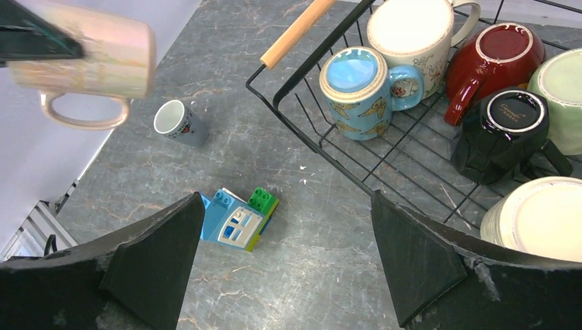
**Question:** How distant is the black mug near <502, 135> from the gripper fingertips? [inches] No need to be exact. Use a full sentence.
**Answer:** The gap between the jaw tips and the black mug near <502, 135> is about 10 in.

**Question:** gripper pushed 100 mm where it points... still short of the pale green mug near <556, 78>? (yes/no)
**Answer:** yes

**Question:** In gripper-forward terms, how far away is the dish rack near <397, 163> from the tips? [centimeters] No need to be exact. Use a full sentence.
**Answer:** To be level with the dish rack near <397, 163>, the gripper must still advance 20 cm.

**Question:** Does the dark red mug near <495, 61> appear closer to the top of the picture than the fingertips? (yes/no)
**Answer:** Yes.

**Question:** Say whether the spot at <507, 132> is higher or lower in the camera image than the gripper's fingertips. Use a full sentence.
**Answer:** In the camera image, the spot at <507, 132> appears higher than the gripper's fingertips.

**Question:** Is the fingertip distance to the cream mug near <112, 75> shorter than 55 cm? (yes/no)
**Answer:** yes

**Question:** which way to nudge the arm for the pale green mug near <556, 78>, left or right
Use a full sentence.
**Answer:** For alignment with the pale green mug near <556, 78>, the direction of travel is right.

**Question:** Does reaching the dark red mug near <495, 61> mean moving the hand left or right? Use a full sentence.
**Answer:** Aligning the TCP with the dark red mug near <495, 61> requires a shift to the right.

